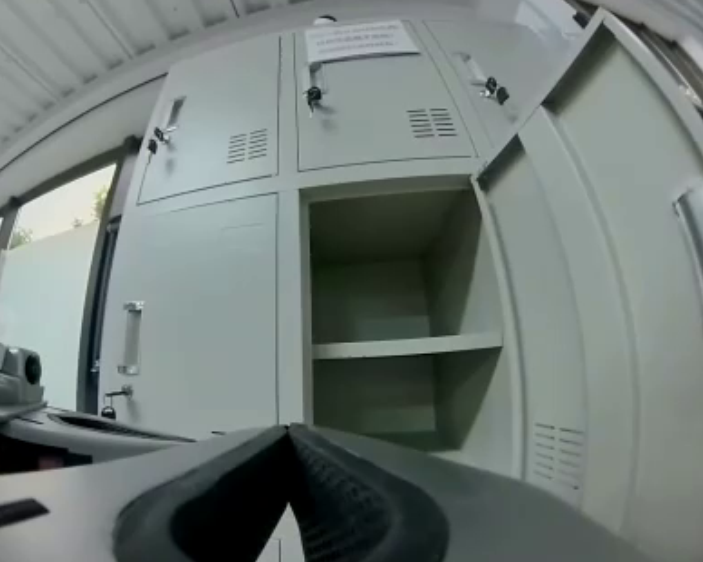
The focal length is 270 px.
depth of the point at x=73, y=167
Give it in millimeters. 1400mm.
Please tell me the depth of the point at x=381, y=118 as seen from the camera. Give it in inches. 15.8in.
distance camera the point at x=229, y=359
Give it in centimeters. 30.0cm.
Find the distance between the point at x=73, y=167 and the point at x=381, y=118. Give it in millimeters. 2534mm.
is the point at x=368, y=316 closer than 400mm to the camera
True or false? False.
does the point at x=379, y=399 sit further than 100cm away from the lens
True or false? False.
